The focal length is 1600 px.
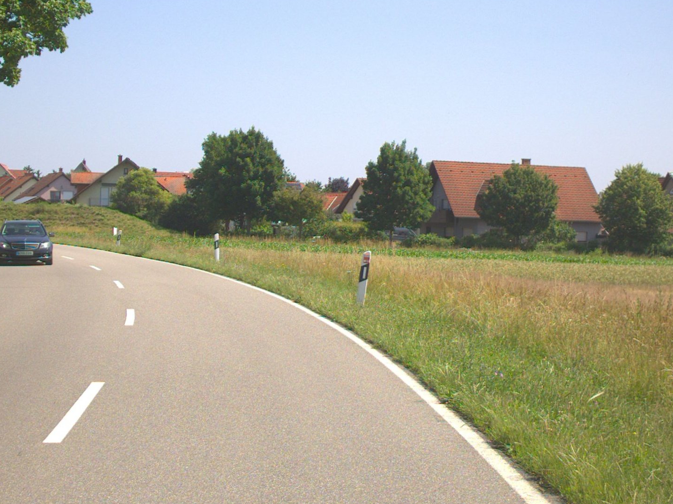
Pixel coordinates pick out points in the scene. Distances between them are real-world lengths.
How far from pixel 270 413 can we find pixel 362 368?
378 cm

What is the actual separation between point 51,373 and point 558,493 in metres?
7.74

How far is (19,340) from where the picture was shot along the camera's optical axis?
65.0 ft

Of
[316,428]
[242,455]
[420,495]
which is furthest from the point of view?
[316,428]

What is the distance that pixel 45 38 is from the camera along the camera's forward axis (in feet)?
128

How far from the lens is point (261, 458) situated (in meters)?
10.1

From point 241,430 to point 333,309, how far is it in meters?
13.6

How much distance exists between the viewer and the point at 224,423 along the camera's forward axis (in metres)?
11.9

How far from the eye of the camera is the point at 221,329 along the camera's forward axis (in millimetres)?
21663

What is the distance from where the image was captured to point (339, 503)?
8.62 metres

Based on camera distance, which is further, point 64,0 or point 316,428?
point 64,0

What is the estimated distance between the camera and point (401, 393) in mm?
14080

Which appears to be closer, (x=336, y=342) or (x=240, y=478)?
(x=240, y=478)

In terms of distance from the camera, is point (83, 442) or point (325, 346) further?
point (325, 346)

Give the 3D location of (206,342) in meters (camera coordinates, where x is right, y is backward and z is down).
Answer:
(-1.57, -19.23, 1.08)

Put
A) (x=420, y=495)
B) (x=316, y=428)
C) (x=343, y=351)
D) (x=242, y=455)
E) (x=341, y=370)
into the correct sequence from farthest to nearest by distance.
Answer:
1. (x=343, y=351)
2. (x=341, y=370)
3. (x=316, y=428)
4. (x=242, y=455)
5. (x=420, y=495)

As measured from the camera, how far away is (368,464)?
10.0m

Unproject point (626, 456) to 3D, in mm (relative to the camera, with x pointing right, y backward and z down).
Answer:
(1622, -8983, 1135)

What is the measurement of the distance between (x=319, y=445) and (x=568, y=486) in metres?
2.31

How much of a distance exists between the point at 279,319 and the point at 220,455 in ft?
43.7

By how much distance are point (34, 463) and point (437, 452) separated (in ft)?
8.55

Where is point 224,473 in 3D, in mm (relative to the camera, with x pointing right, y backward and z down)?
(-674, -9623, 1326)

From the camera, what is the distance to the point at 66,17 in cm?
3919
